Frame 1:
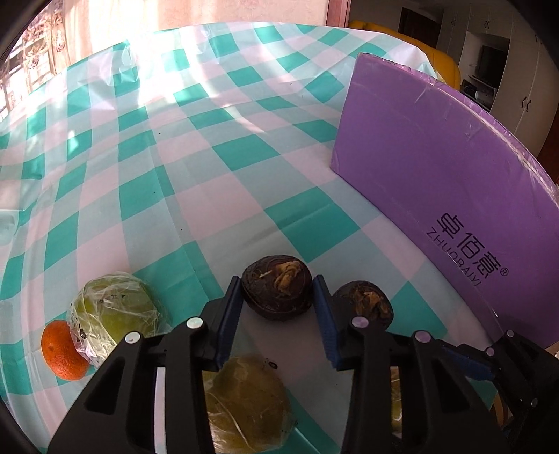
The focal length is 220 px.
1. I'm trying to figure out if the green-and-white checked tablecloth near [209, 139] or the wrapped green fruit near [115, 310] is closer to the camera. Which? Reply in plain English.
The wrapped green fruit is the nearer one.
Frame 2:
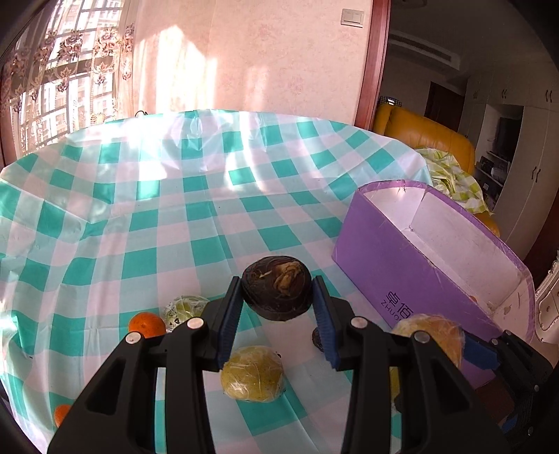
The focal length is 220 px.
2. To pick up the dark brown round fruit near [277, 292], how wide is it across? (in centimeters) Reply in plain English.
Roughly 3.7 cm.
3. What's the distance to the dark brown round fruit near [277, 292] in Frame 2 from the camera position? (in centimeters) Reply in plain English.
Maybe 10.7 cm.
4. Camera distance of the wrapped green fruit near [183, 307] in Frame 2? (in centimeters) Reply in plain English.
Around 19.0 cm.
